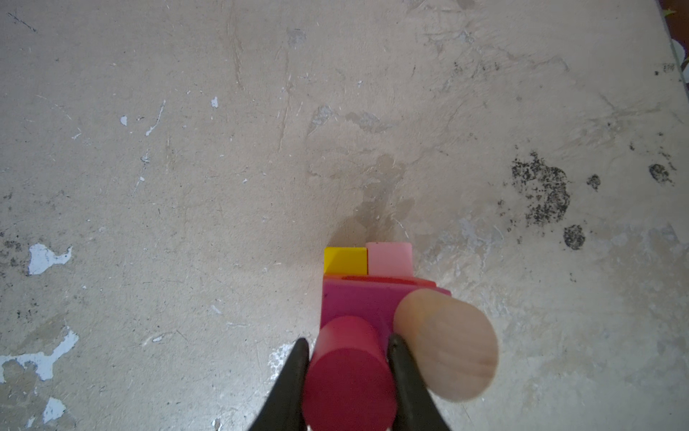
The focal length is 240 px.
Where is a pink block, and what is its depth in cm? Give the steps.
Position in the image: (391, 261)
Edges: (368, 259), (412, 259)
Size in the image = 412 - 368 = 44 px
True size ≈ 2.9 cm
Depth = focal length · true size / size in the image = 240 · 2.9 / 44 = 15.8 cm
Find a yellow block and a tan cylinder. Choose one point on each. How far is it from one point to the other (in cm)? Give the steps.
Yellow block: pixel (345, 259), depth ≈ 15.8 cm
Tan cylinder: pixel (446, 329), depth ≈ 8.2 cm
Gap across the image ≈ 3.5 cm
Depth gap = 15.8 - 8.2 = 7.6 cm
Straight-line distance = √(gap across the image² + depth gap²) = √(3.5² + 7.6²) = 8.4 cm
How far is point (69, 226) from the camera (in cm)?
18.1
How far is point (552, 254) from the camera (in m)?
0.193
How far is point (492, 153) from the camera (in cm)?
20.1
